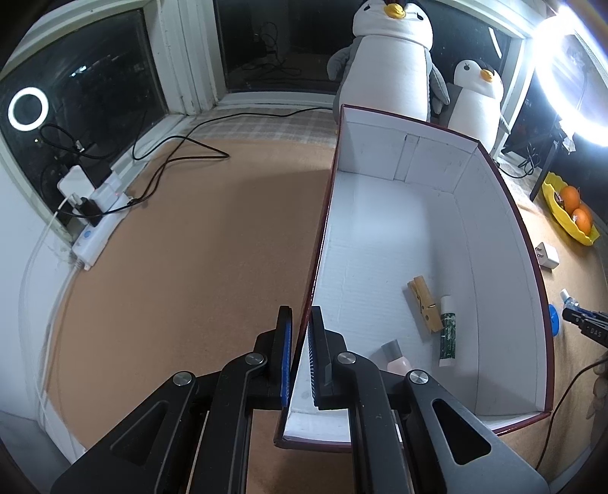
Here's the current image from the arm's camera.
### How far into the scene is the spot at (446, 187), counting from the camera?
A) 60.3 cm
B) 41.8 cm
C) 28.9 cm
C

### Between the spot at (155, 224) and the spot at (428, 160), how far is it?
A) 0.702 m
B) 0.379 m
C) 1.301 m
B

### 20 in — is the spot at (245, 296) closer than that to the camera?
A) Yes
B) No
A

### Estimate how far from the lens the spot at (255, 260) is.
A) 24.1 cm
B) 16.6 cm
A

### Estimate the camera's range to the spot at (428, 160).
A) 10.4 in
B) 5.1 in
A

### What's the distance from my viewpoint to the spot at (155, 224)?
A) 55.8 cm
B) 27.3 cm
B

